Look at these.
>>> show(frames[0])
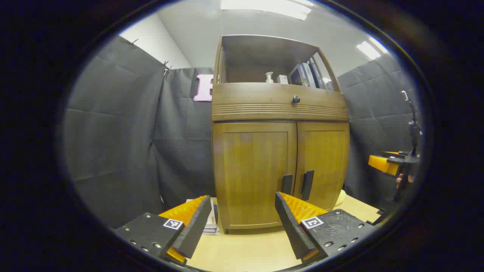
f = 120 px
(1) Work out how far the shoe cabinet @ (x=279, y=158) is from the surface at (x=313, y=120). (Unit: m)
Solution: about 0.245 m
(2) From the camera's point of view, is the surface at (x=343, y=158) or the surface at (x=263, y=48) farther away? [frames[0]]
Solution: the surface at (x=263, y=48)
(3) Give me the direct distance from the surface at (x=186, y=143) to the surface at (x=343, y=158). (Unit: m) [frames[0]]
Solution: about 1.070 m
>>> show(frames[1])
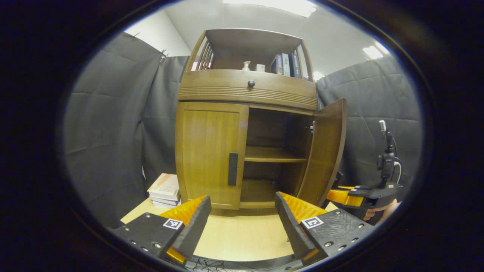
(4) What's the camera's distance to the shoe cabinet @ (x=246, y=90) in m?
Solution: about 0.424 m
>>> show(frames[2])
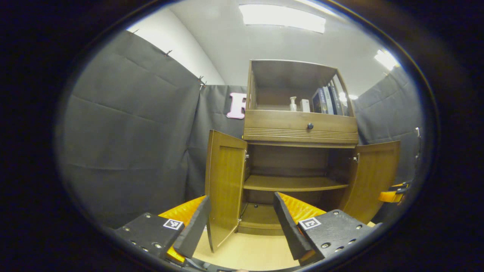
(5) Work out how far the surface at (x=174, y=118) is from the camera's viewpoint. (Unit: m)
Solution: about 0.868 m
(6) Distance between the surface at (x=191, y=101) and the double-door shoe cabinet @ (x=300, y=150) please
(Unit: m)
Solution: about 1.082 m
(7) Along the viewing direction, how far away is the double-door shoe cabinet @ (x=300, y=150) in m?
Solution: about 0.787 m
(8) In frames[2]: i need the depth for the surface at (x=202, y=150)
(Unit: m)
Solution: about 1.016 m
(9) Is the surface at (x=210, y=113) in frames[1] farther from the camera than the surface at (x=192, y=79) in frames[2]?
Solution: no
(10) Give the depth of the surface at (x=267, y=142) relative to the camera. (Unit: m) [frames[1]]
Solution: about 0.805 m
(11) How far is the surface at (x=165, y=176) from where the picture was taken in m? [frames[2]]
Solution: about 0.726 m
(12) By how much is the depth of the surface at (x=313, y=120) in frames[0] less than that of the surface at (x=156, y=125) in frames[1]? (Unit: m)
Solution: 0.382 m
